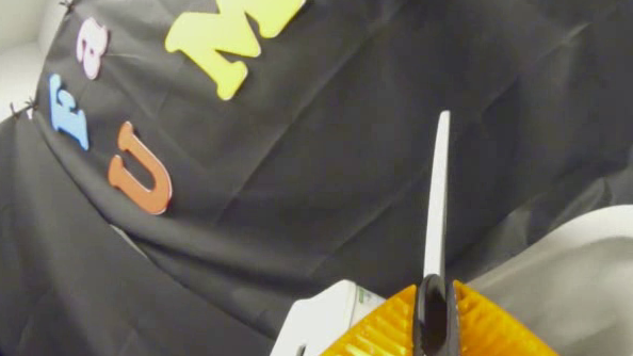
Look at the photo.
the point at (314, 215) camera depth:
113 cm
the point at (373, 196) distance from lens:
105 cm
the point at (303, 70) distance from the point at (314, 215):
52 cm
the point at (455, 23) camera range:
76 cm
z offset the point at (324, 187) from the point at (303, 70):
15 cm
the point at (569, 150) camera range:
83 cm
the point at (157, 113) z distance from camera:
109 cm
